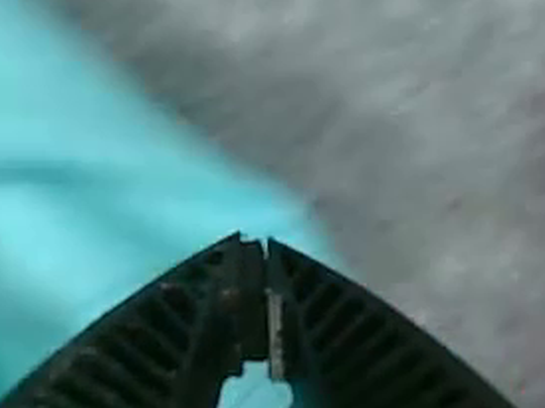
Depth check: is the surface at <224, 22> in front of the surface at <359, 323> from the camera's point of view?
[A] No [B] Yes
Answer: A
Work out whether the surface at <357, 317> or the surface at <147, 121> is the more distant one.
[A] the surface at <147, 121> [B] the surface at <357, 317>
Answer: A
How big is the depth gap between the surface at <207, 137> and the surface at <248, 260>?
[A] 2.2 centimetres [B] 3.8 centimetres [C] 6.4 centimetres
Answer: C
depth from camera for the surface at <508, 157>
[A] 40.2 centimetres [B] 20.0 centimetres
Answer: B
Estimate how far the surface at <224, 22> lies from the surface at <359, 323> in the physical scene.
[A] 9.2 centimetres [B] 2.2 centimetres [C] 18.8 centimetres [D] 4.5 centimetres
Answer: A
